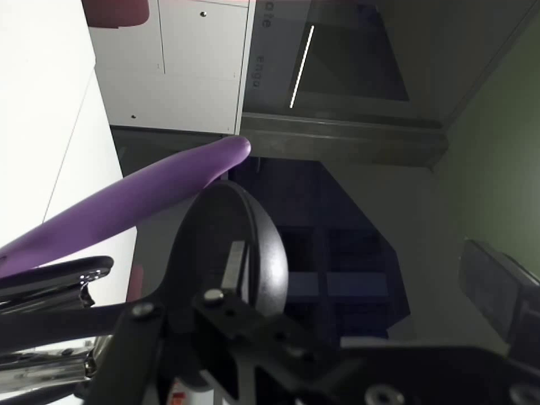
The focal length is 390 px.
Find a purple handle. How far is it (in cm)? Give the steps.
Position in the image: (170, 180)
Edges: (105, 188), (126, 229)
Apparent size = sqrt((126 - 105)^2 + (229 - 188)^2) = 46 px
True size ≈ 2.3 cm
Distance from the camera = focal length * true size / apparent size = 390 * 2.3 / 46 = 19.5 cm
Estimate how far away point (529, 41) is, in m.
2.293
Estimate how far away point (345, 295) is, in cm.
370.1
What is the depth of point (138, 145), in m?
2.497
